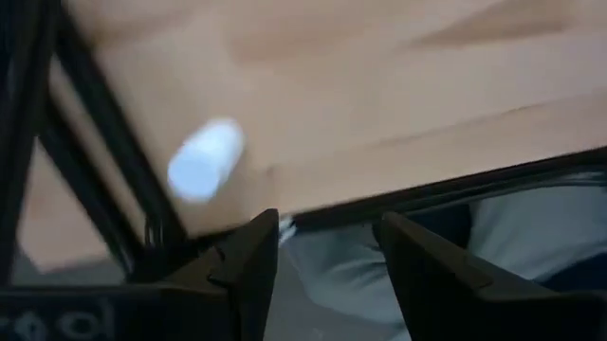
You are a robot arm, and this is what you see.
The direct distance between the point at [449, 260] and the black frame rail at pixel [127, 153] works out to 0.288 m.
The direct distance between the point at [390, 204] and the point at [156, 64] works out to 0.248 m.
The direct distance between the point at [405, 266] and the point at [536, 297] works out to 0.042 m.
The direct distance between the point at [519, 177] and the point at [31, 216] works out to 0.480 m.
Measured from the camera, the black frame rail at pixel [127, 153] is 0.279 m away.
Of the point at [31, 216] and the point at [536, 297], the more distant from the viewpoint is the point at [31, 216].
